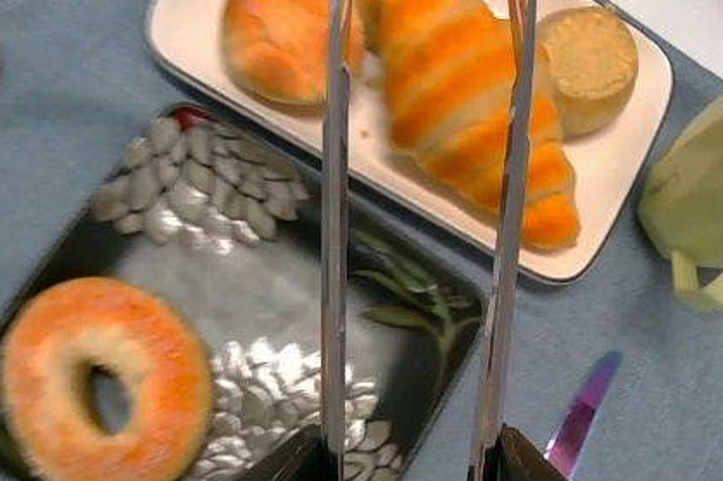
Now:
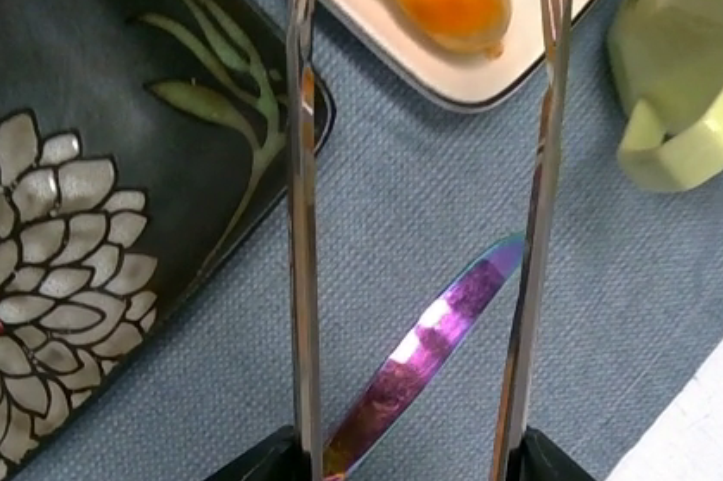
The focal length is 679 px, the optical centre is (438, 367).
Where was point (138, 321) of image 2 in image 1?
[389, 465]
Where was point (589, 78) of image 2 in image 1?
[632, 240]
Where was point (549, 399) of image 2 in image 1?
[661, 461]
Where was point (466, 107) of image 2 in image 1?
[564, 281]
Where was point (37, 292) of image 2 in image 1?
hidden
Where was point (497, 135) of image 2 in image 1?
[584, 292]
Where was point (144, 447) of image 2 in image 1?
out of view
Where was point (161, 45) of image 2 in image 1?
[368, 287]
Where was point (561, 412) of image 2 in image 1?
[671, 469]
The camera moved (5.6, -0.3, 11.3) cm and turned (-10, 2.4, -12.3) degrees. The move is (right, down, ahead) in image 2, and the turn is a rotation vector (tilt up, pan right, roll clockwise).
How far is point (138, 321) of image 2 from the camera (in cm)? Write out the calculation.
In image 1: (389, 465)
Lens distortion: small
With the camera's turn undone = (389, 465) rotated by (10, -2.4, 12.3) degrees = (354, 331)
Disparity in x = 354 - 138 = 216 px
Pixels from centre = 354 - 438 = -84 px
Depth = (focal length * move right - pixels from centre * move ahead) / disparity = (679 * 5.6 - (-84) * 11.3) / 216 = (3802.4 - (-949.2)) / 216 = 4751.6 / 216 = 22.0 cm
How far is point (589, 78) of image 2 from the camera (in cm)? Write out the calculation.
In image 1: (632, 240)
Lens distortion: small
With the camera's turn undone = (632, 240) rotated by (10, -2.4, 12.3) degrees = (646, 159)
Disparity in y = 159 - 78 = 81 px
Pixels from centre = 159 - 367 = -208 px
Depth = (focal length * move down - pixels from centre * move ahead) / disparity = (679 * (-0.3) - (-208) * 11.3) / 81 = (-203.7 - (-2350.4)) / 81 = 2146.7 / 81 = 26.5 cm
